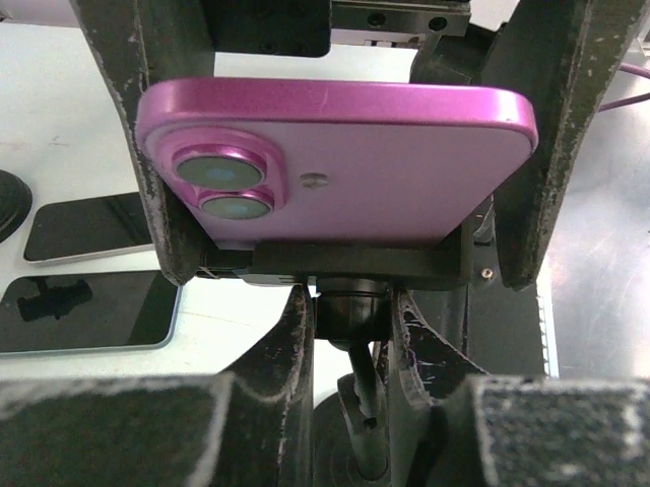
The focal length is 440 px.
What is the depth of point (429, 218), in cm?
10.3
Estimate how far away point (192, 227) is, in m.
0.11
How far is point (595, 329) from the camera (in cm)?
34.6
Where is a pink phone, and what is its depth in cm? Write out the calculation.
Pixel: (297, 159)
Edges: (153, 163), (522, 163)
Size in the image = 522 - 153 = 369 px
Actual size ≈ 6.6 cm
Distance = focal length × actual size / size in the image = 440 × 6.6 / 369 = 7.9 cm
